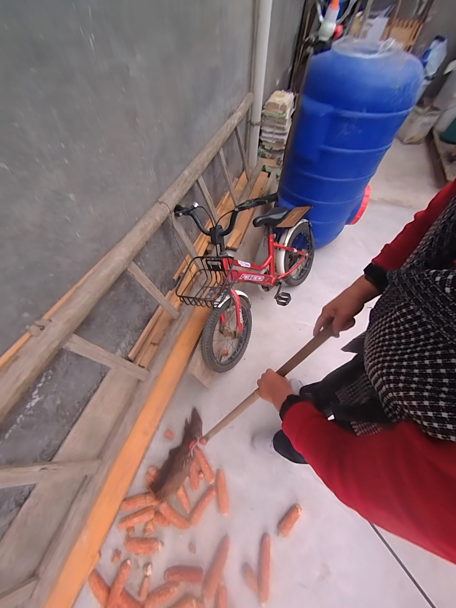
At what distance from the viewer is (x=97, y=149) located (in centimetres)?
57.6

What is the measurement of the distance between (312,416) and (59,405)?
803mm

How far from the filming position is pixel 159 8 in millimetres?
644

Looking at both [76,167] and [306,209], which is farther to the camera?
[306,209]

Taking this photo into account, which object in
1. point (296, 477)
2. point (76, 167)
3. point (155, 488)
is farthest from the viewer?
point (296, 477)

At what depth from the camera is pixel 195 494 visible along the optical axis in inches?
35.39

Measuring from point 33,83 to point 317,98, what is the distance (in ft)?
3.702

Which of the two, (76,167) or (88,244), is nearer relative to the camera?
(76,167)

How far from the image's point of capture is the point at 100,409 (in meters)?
0.842

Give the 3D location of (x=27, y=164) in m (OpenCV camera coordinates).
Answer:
(-0.408, -0.284, 0.443)

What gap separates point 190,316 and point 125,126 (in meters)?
0.755

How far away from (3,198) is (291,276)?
128.4cm

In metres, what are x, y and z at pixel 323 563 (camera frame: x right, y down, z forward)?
(0.353, 0.959, 0.807)

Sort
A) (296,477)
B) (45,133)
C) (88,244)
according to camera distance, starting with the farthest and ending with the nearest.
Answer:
(296,477), (88,244), (45,133)

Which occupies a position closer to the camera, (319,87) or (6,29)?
(6,29)

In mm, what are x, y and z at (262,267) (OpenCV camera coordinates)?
(185, -195, 1175)

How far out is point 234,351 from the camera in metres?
1.177

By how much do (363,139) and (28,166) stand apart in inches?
52.01

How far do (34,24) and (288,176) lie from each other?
1149mm

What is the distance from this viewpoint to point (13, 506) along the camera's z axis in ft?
2.211

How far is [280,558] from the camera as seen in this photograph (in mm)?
823

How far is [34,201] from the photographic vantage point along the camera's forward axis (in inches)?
18.75

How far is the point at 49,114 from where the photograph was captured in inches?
17.71
